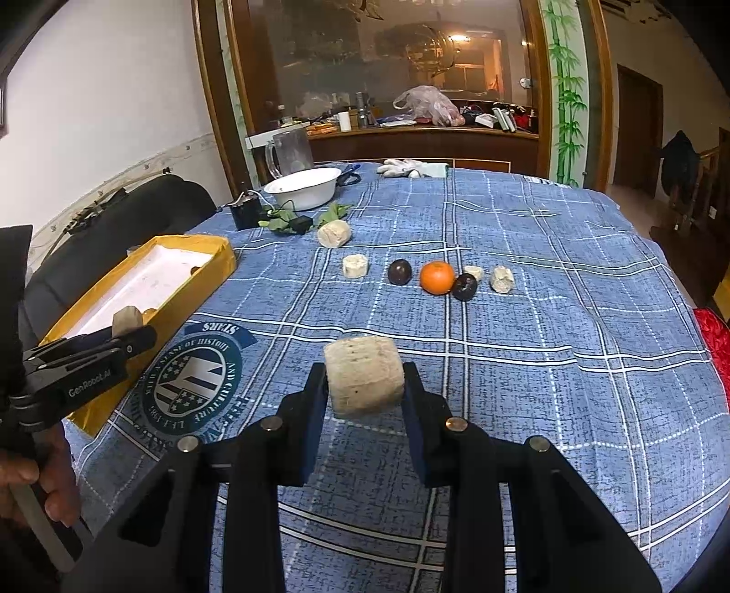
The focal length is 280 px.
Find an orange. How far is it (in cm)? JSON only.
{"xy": [437, 274], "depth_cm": 26.1}
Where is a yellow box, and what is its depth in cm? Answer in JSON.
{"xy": [201, 285], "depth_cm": 30.6}
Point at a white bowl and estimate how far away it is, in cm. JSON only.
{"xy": [305, 190], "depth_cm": 45.0}
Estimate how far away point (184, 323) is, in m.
0.29
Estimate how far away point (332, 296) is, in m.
0.29
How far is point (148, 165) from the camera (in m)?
1.01
